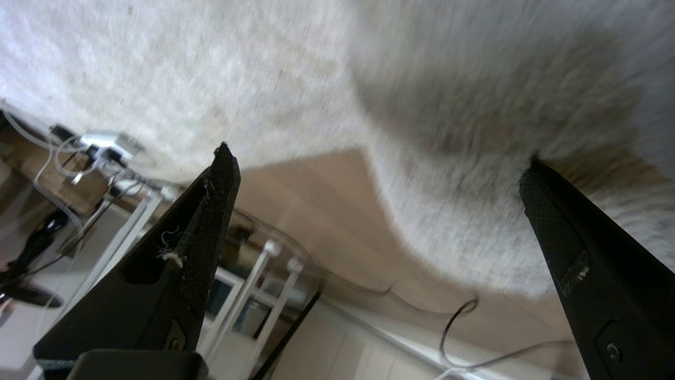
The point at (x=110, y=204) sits 147.0 centimeters from the camera.
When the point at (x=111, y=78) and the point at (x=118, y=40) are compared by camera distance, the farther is the point at (x=111, y=78).
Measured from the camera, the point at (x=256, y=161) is 56.8 centimeters away.
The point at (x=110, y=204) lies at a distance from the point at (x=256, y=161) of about 118.5 centimeters.
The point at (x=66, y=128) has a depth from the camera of 92.3 centimeters.
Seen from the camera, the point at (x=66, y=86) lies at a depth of 64.2 centimeters.
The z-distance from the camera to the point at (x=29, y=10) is 44.5 centimeters.
